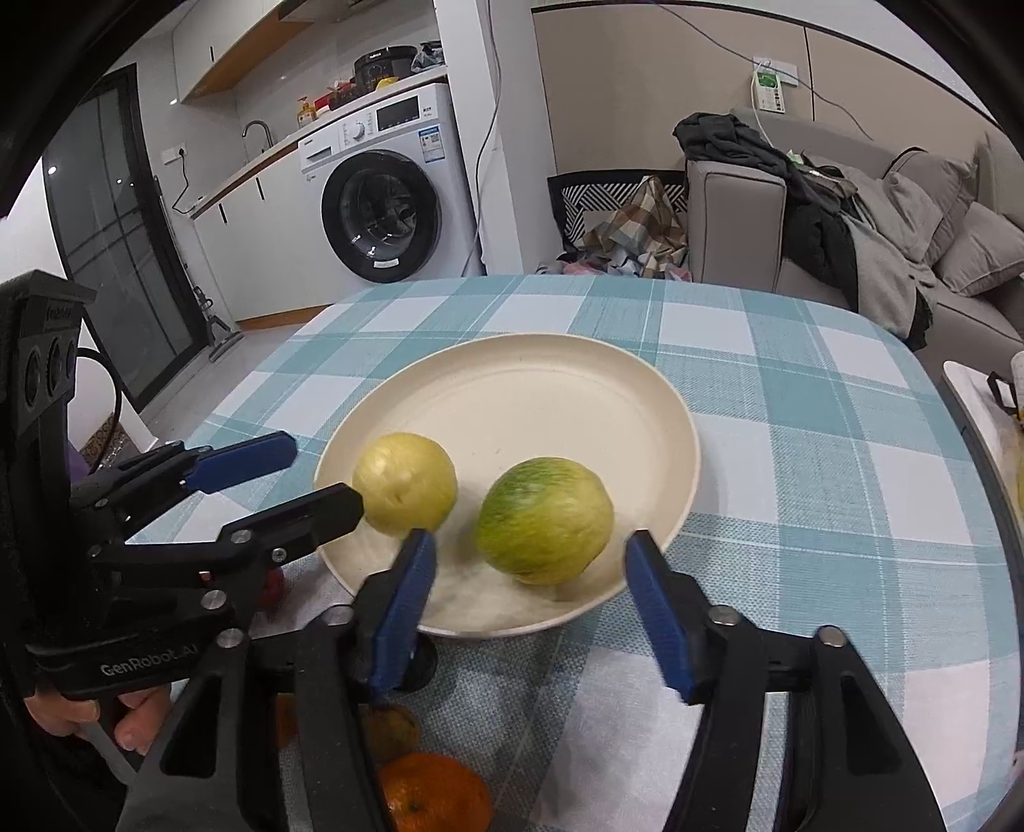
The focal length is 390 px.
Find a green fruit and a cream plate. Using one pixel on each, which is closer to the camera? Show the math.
Green fruit: pixel (545, 521), depth ~ 12.6 cm
Cream plate: pixel (503, 400), depth ~ 24.3 cm
Comparison: 12.6 < 24.3
Closer to the camera: green fruit
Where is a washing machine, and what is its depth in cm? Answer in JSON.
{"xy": [385, 171], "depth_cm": 91.1}
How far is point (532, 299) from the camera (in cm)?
36.0
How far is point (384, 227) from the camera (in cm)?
124.8
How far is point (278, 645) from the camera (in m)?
0.066
